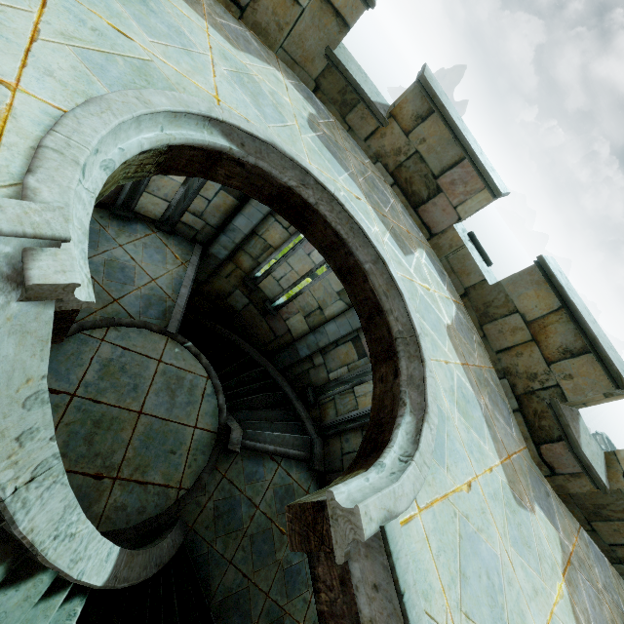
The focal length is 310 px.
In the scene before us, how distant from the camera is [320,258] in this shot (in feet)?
24.5

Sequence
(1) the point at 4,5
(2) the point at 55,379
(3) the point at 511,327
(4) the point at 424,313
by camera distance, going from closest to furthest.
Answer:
(1) the point at 4,5 < (4) the point at 424,313 < (2) the point at 55,379 < (3) the point at 511,327

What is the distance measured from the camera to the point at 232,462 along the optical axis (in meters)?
6.07

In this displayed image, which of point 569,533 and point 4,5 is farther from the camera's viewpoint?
point 569,533

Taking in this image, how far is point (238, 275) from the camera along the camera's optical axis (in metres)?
8.55

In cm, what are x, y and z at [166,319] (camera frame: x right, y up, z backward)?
(-302, -15, -647)

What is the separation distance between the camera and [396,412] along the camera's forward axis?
10.2 ft

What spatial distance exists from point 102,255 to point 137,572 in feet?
17.6

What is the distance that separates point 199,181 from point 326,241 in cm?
399

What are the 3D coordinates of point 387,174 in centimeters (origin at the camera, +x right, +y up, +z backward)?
(146, 267, -603)

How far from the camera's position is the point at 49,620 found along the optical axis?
2055 mm

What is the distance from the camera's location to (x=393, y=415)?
3096mm

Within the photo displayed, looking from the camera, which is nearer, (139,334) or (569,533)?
(569,533)

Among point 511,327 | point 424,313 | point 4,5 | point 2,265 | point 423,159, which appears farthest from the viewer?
point 423,159

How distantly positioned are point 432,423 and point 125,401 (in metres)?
4.92

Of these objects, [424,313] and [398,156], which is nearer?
[424,313]

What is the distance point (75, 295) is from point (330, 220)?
2.97 m

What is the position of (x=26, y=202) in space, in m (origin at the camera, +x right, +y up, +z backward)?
(-1.16, 0.45, -1.27)

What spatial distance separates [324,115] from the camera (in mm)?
5191

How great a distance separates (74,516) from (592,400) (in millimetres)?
6035

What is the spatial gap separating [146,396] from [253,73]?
5.24m

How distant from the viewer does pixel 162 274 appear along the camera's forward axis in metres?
6.89

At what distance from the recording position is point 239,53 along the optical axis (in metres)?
3.86
